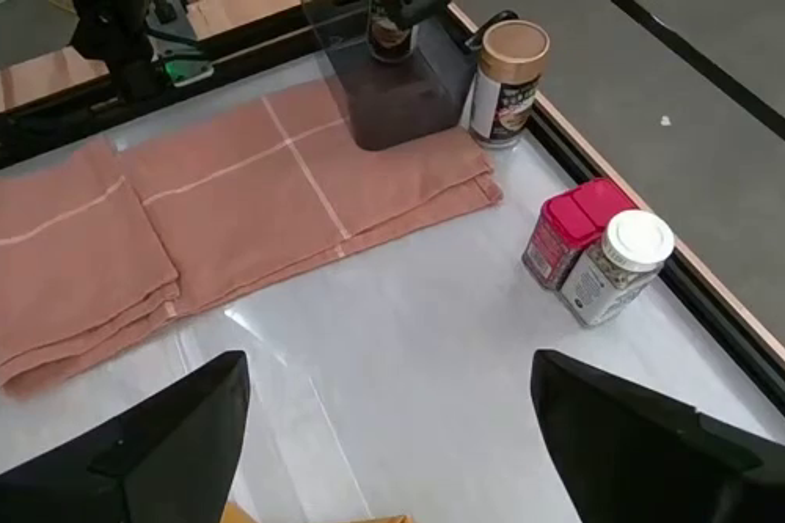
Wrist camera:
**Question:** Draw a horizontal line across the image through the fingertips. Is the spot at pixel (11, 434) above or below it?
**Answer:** Below

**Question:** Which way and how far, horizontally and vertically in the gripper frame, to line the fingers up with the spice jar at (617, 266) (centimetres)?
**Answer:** Right 18.2 centimetres and down 5.9 centimetres

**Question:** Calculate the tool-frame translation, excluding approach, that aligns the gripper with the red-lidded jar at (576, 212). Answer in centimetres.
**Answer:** Right 17.0 centimetres and down 3.2 centimetres

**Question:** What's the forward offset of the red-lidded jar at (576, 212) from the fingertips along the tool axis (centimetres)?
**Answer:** 30.0 centimetres

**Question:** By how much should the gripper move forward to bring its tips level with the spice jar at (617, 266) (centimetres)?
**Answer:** 25.0 centimetres

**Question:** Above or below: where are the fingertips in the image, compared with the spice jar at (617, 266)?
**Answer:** Below

